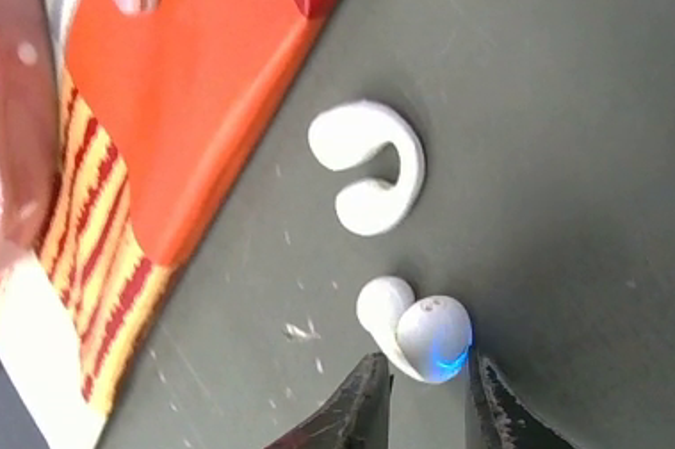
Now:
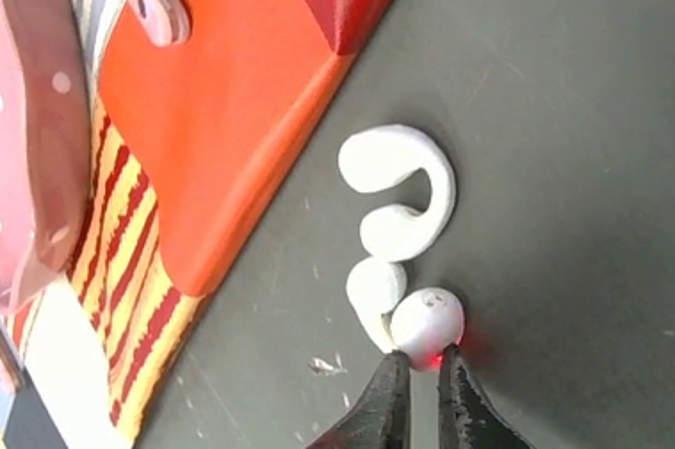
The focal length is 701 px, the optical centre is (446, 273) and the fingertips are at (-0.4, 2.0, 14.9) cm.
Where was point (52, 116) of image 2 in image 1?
[18, 88]
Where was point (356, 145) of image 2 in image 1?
[326, 123]
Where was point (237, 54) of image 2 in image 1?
[207, 20]
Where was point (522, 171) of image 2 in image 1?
[491, 134]
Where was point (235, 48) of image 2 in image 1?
[205, 15]
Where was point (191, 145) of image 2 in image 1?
[161, 114]
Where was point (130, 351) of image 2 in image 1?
[102, 325]
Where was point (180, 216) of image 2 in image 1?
[151, 186]
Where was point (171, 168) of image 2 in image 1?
[141, 138]
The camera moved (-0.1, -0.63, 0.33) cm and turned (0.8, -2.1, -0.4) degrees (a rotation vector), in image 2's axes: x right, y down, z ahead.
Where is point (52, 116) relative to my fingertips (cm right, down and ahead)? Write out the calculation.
Match in image 1: (18, 88)
Lens distortion: small
Corrected for the turn = (18, 88) rotated by (-0.8, 2.1, 0.4) degrees = (55, 99)
Disparity in y = 99 - 116 = -17 px
Pixels from centre = 99 - 273 = -174 px
Depth = (focal length * move down - pixels from centre * move ahead) / disparity = (701 * (-0.63) - (-174) * 0.33) / (-17) = (-441.63 - (-57.42)) / (-17) = -384.21 / (-17) = 22.6 cm
Right of the camera ≈ -12.9 cm
Down from the camera ≈ -5.1 cm
Offset = (right, down, depth) - fingertips = (-12.9, -5.1, 22.6) - (-0.4, 2.0, 14.9) = (-12.5, -7.1, 7.7) cm
Would the fingertips close on that exact spot? no
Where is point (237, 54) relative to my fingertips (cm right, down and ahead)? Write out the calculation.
Match in image 1: (207, 20)
Lens distortion: small
Corrected for the turn = (207, 20) rotated by (-0.8, 2.1, 0.4) degrees = (238, 32)
Disparity in y = 32 - 54 = -22 px
Pixels from centre = 32 - 273 = -241 px
Depth = (focal length * move down - pixels from centre * move ahead) / disparity = (701 * (-0.63) - (-241) * 0.33) / (-22) = (-441.63 - (-79.53)) / (-22) = -362.1 / (-22) = 16.5 cm
Right of the camera = (x - centre x) * depth / focal length = (237 - 446) * 16.5 / 701 = -4.9 cm
Down from the camera = (y - centre y) * depth / focal length = (54 - 273) * 16.5 / 701 = -5.2 cm
Offset = (right, down, depth) - fingertips = (-4.9, -5.2, 16.5) - (-0.4, 2.0, 14.9) = (-4.5, -7.2, 1.6) cm
Would the fingertips close on that exact spot? no
